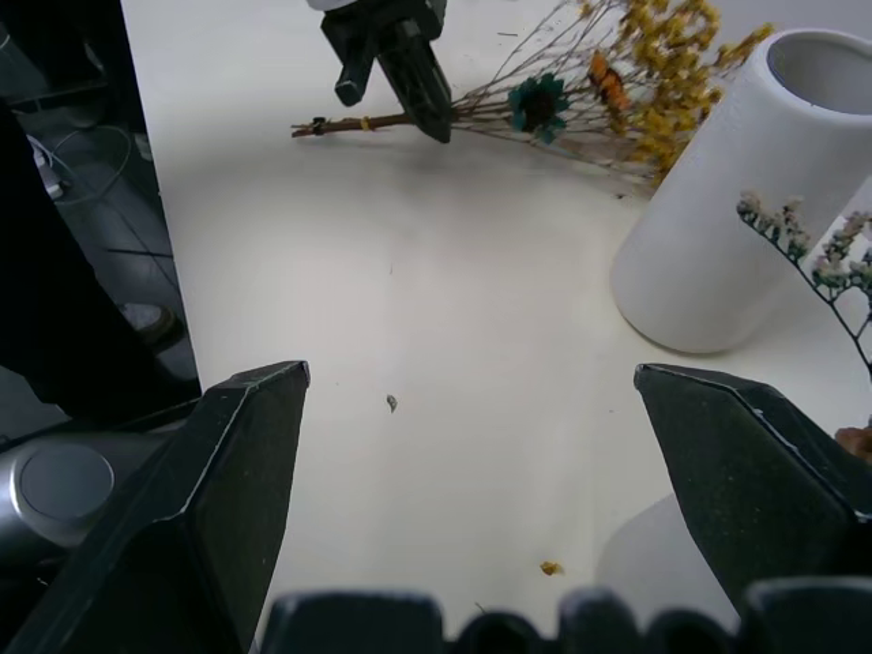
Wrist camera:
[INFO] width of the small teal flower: 36 millimetres.
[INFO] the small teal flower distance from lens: 328 millimetres.
